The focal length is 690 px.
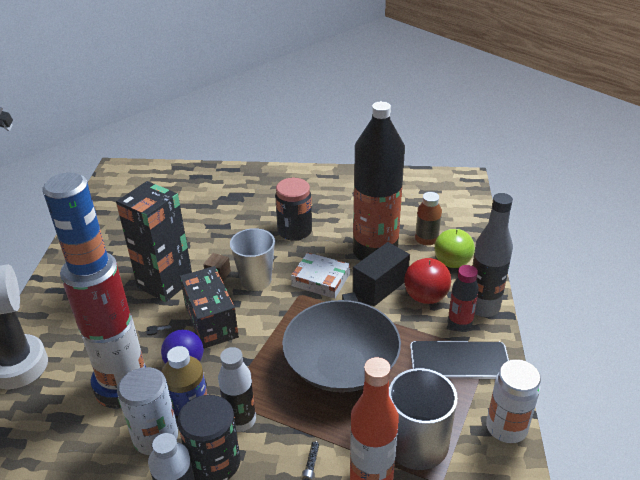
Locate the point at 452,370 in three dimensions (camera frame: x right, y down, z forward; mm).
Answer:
(210, 207, 1088)

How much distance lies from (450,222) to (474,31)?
302.7 cm

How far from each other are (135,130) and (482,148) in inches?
67.31

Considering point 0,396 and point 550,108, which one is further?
point 550,108

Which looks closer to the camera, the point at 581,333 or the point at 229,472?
the point at 229,472

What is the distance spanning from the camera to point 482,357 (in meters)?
1.108

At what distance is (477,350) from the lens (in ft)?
3.674

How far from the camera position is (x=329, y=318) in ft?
3.772

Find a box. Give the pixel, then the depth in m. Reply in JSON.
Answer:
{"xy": [209, 307], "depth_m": 1.120}

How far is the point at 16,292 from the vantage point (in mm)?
1038

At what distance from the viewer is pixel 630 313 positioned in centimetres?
238.9

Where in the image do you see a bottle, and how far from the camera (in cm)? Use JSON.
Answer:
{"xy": [183, 378], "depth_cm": 97.8}

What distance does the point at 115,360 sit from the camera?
0.996 meters

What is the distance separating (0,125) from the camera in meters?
1.265

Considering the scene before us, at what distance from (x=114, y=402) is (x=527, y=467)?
612mm

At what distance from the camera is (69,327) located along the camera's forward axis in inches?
46.86

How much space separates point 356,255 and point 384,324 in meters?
0.233

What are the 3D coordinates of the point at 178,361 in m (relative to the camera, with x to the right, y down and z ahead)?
(-0.199, 0.171, 0.967)

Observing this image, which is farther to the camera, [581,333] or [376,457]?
[581,333]
